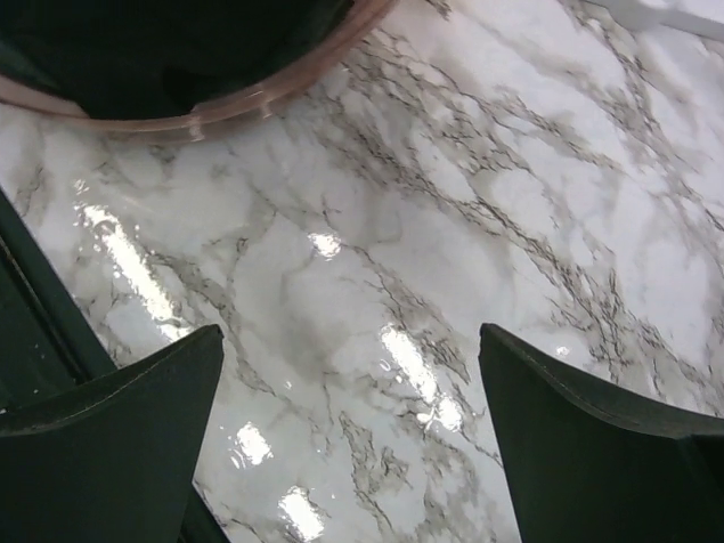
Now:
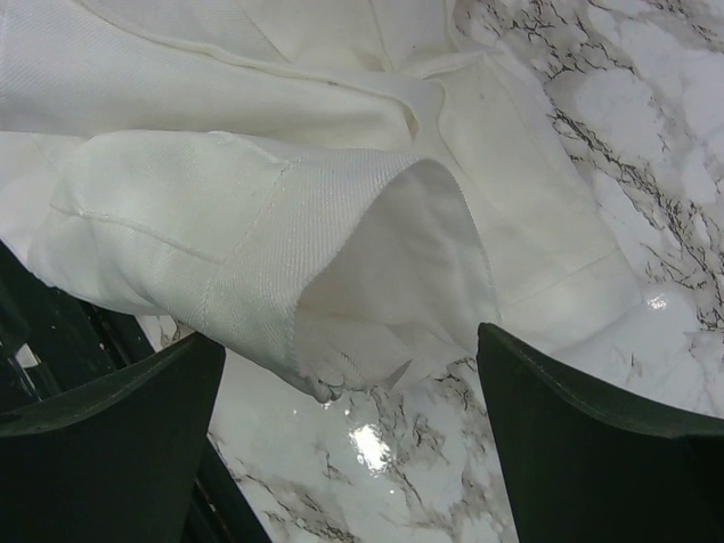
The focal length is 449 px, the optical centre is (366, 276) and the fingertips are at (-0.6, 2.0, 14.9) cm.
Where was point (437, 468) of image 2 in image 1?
[402, 493]
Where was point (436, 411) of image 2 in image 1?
[399, 443]
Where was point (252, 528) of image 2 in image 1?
out of view
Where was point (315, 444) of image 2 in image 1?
[296, 482]
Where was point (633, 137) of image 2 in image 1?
[533, 218]
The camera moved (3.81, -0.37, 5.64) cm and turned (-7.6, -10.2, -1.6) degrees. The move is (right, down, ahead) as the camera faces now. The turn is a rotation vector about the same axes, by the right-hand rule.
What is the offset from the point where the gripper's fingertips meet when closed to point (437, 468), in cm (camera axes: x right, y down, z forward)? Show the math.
Same point in image 1: (402, 493)
Lens distortion: small
Without the rotation = (402, 493) rotated by (7.6, 10.2, 1.6) degrees = (475, 430)
Shift in x = 475 − 437 = 38 px
Pixels from centre = 475 − 366 = 109 px
Depth = (focal length × move right − pixels from centre × move ahead) / shift = (449 × 3.81 − 109 × 5.64) / 38 = (1710.69 − 614.76) / 38 = 1095.93 / 38 = 28.8 cm
Right of the camera = (x − centre x) × depth / focal length = (437 − 366) × 28.8 / 449 = 4.6 cm
Down from the camera = (y − centre y) × depth / focal length = (468 − 276) × 28.8 / 449 = 12.3 cm
From the fingertips = (right, down, depth) − fingertips = (4.6, 12.3, 28.8) − (-0.6, 2.0, 14.9) = (5.2, 10.3, 13.9) cm
Would the fingertips close on that exact spot? no
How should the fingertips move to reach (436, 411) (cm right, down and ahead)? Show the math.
Same point in image 1: (399, 443)
Lens distortion: small
Without the rotation = (399, 443) rotated by (7.6, 10.2, 1.6) degrees = (475, 383)
Shift in x = 475 − 436 = 39 px
Pixels from centre = 475 − 366 = 109 px
Depth = (focal length × move right − pixels from centre × move ahead) / shift = (449 × 3.81 − 109 × 5.64) / 39 = (1710.69 − 614.76) / 39 = 1095.93 / 39 = 28.1 cm
Right of the camera = (x − centre x) × depth / focal length = (436 − 366) × 28.1 / 449 = 4.4 cm
Down from the camera = (y − centre y) × depth / focal length = (411 − 276) × 28.1 / 449 = 8.4 cm
From the fingertips = (right, down, depth) − fingertips = (4.4, 8.4, 28.1) − (-0.6, 2.0, 14.9) = (5.0, 6.4, 13.2) cm
Would the fingertips close on that exact spot? no
